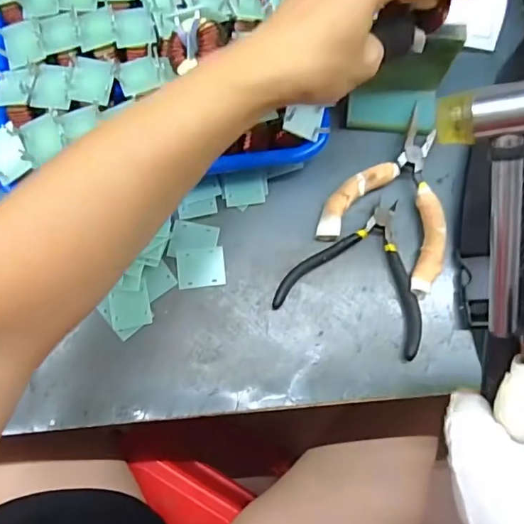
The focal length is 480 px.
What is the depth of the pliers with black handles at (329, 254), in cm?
34.4
